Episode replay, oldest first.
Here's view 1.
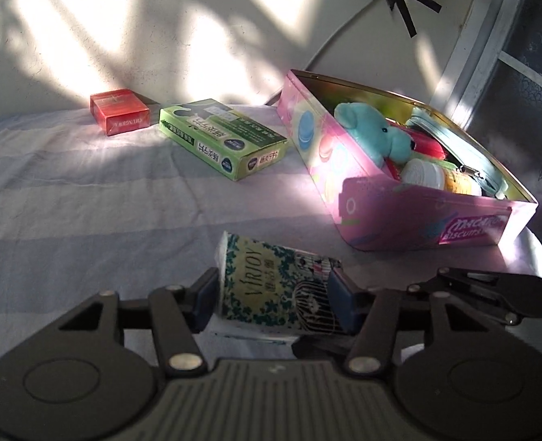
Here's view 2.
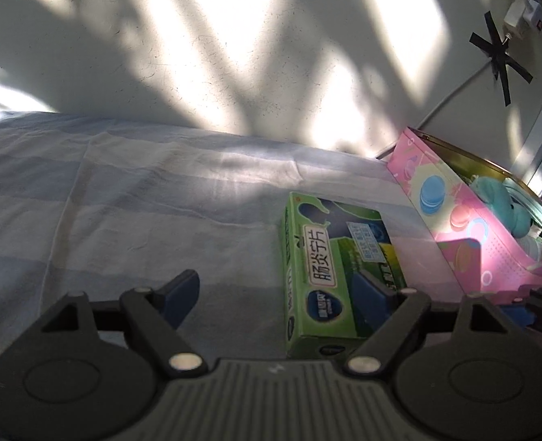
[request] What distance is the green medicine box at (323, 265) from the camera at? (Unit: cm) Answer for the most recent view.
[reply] About 17.8 cm.
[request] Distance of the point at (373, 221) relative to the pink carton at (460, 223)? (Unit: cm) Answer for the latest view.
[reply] About 11.7 cm.
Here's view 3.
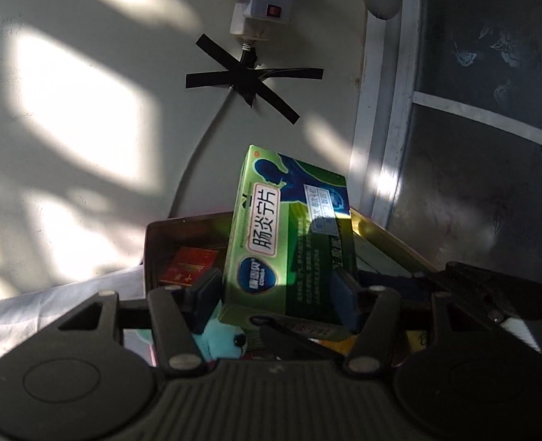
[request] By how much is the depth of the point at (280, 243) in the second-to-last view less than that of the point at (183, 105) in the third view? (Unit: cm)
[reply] 13.4 cm.
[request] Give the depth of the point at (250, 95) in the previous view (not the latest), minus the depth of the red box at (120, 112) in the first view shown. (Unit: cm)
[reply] 5.9 cm.
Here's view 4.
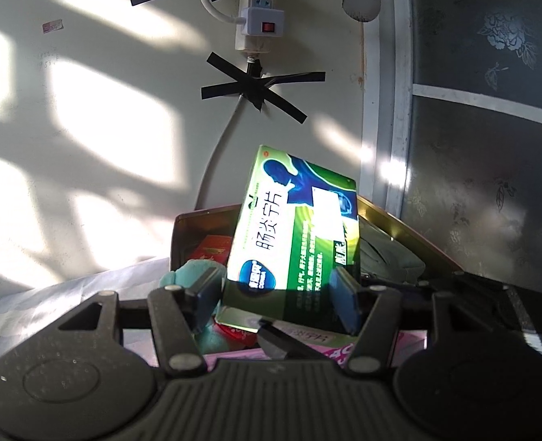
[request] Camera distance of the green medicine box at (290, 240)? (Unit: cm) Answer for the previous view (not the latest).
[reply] About 17.3 cm.
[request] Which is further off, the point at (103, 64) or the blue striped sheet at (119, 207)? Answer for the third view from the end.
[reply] The point at (103, 64).
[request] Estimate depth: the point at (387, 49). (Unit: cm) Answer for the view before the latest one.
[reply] About 45.9 cm.
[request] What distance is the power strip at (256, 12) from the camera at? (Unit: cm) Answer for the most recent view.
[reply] About 34.3 cm.
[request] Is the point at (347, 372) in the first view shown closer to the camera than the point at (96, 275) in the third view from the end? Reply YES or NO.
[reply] YES.
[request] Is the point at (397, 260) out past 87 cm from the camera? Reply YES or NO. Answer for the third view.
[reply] NO.
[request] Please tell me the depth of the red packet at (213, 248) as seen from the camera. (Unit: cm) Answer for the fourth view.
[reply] About 45.5 cm.
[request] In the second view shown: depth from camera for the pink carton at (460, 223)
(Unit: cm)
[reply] About 26.1 cm.
